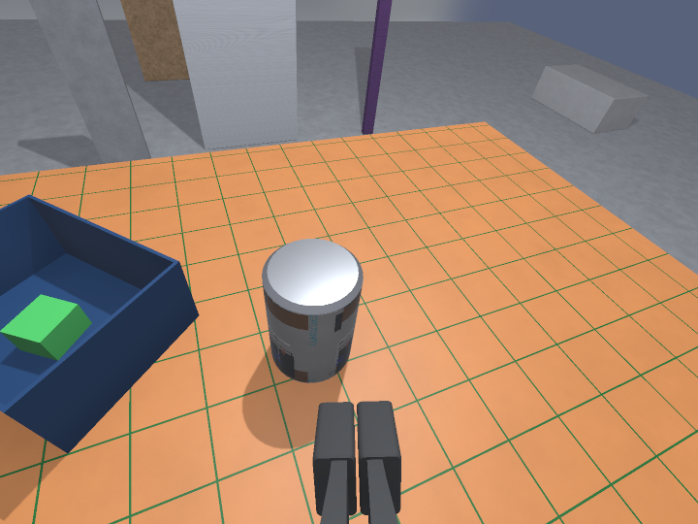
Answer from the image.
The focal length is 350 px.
**How far is the bin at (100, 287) in front of your fingers, counting only the direction they point?
Options: 0.08m | 0.24m | 0.14m | 0.05m**
0.24m

**Say whether the block is left of the gripper.
Options: No | Yes**
Yes

**What is the current distance between the fingertips and the can?
Options: 0.13m | 0.23m**
0.13m

**If the hand keeps moving straight where it points, how far until the fingertips are level with the block?
Options: 0.33m | 0.65m | 0.17m**
0.17m

**Determine, in the wrist camera frame, whether the TCP must shift up or down to point straight at the spot at (202, 491).
Options: up | down**
down

**What's the lateral misalignment of the bin relative to the jaws?
Options: left: 0.25m | right: 0.25m**
left: 0.25m

